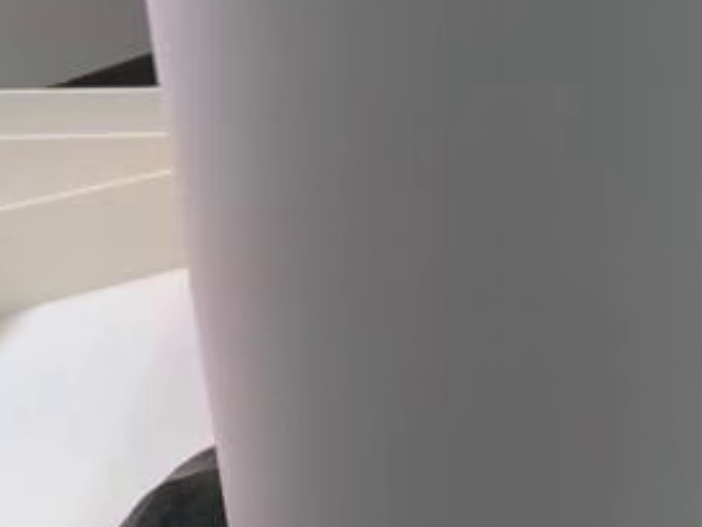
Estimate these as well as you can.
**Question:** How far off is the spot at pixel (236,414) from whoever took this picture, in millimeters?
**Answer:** 57

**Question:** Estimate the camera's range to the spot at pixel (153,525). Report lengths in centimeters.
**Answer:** 7.0

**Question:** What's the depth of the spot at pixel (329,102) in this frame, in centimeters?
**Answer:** 5.1

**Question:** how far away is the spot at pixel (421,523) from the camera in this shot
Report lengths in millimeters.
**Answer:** 52

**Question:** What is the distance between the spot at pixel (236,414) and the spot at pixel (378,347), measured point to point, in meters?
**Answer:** 0.010

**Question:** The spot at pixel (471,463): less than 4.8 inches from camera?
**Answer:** Yes.

